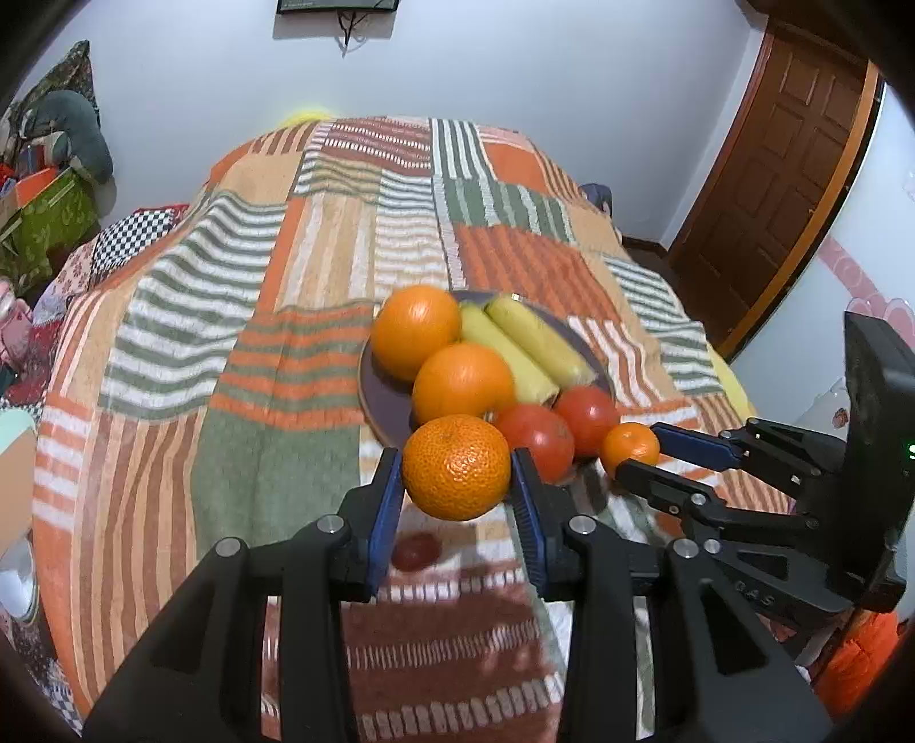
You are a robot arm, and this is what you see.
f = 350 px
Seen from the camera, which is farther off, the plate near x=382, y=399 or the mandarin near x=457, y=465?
the plate
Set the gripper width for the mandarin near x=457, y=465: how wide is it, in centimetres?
3.7 cm
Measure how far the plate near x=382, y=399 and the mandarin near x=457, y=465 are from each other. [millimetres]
131 mm
